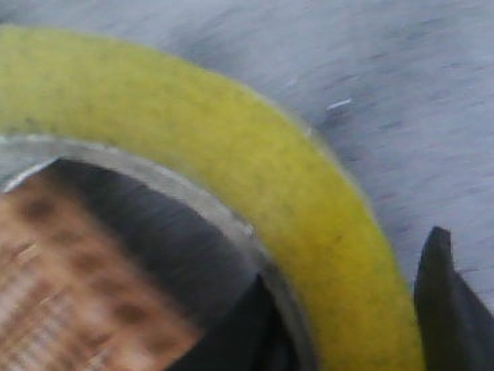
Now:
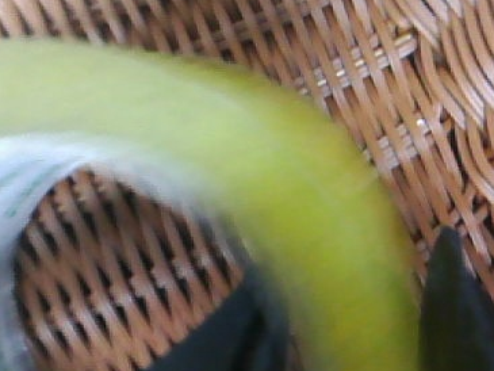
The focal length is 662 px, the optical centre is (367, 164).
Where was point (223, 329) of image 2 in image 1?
on the gripper
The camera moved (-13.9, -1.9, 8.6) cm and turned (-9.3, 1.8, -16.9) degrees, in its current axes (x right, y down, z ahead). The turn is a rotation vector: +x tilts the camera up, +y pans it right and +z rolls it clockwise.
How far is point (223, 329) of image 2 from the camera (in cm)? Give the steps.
Same point in image 1: it moves with the camera, so can't triangulate
Depth by eye ≈ 9.4 cm
